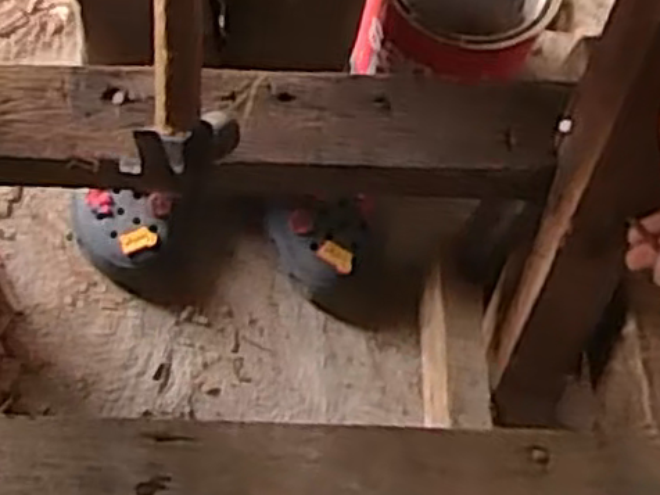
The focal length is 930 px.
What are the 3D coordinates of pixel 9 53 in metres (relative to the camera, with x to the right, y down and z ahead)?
(-0.321, -0.196, 0.896)

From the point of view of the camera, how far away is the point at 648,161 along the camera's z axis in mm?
445

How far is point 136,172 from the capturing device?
401 mm

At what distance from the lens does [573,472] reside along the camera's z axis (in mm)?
446

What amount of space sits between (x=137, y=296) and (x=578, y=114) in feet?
1.511

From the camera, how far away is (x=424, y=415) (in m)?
0.813

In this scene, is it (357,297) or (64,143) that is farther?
(357,297)

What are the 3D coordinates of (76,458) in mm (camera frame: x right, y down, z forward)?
(-114, 96, 409)

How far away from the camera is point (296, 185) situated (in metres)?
0.853

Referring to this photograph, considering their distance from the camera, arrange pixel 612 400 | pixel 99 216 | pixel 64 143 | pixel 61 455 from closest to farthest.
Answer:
pixel 61 455 → pixel 64 143 → pixel 612 400 → pixel 99 216

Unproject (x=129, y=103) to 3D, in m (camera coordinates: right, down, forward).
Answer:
(-0.106, -0.076, 0.481)

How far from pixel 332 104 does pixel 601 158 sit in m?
0.137

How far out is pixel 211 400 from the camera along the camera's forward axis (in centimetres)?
79.8

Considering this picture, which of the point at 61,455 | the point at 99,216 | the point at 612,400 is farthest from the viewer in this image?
the point at 99,216

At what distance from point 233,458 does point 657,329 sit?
227 mm

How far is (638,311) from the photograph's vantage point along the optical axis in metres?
0.505

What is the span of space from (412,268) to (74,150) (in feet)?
1.469

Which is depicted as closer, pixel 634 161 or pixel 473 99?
pixel 634 161

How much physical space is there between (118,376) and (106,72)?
14.83 inches

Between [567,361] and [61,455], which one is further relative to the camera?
[567,361]

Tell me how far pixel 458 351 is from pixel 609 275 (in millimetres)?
291

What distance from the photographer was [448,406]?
76.4 cm

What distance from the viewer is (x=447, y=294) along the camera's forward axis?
2.619 ft
